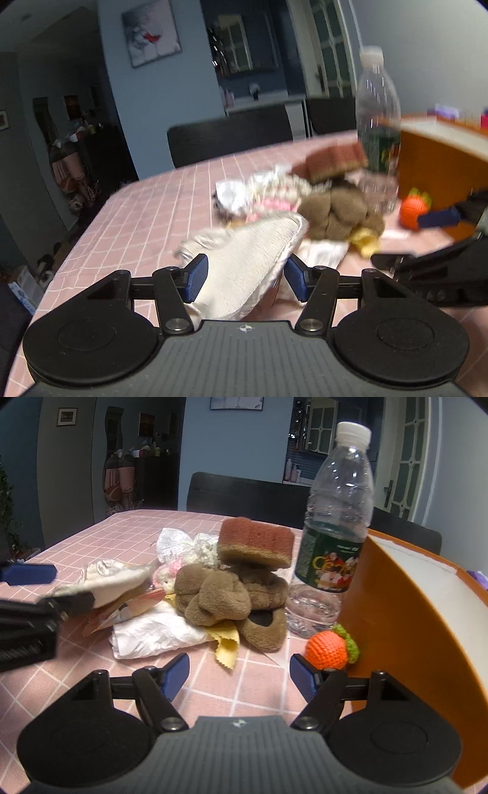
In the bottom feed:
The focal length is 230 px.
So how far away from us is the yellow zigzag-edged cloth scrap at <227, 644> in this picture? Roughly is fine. 198 mm
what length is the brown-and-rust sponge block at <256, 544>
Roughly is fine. 69 mm
